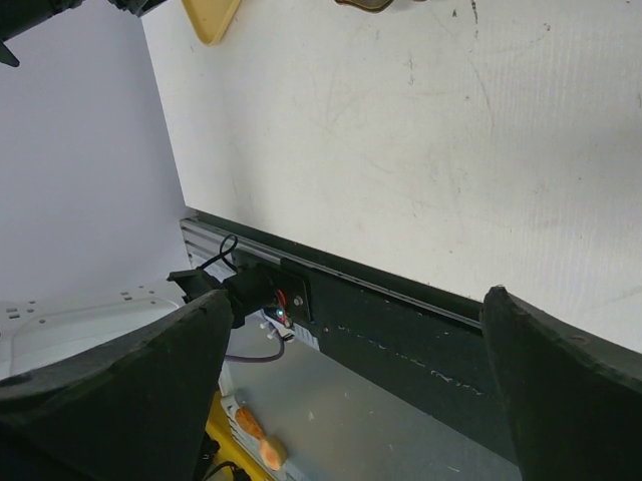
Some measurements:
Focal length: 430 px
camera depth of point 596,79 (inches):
10
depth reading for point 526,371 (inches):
4
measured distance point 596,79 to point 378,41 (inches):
7
